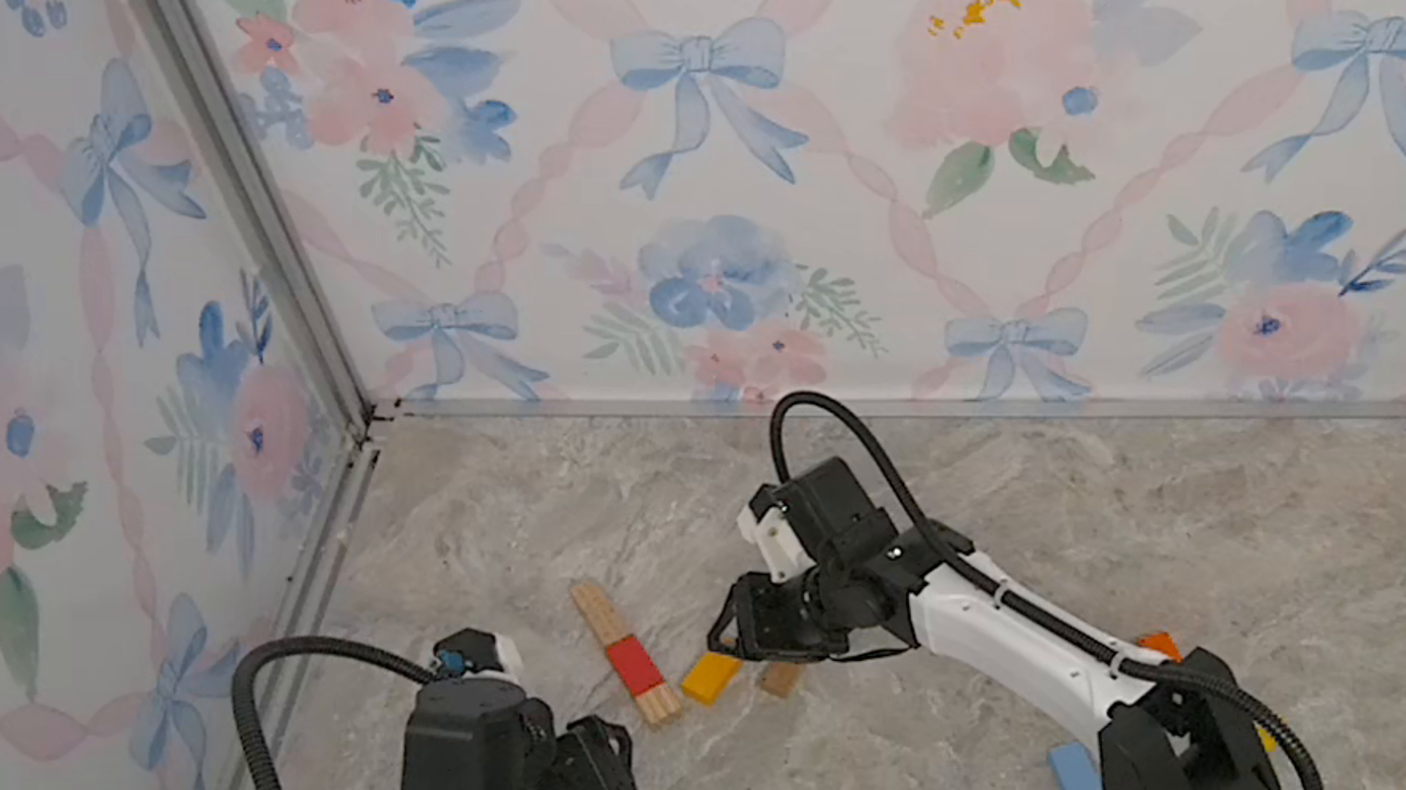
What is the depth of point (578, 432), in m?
1.217
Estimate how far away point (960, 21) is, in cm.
96.0
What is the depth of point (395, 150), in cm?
104.1
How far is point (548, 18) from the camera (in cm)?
95.4
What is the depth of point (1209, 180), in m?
1.069
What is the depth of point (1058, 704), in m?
0.724
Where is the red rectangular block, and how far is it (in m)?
(631, 660), 1.041 m
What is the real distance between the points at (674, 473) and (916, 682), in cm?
33.6
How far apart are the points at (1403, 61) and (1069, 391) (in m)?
0.432
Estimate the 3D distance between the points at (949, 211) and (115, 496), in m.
0.721
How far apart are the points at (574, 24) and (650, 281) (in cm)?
25.5
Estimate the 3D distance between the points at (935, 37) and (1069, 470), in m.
0.433
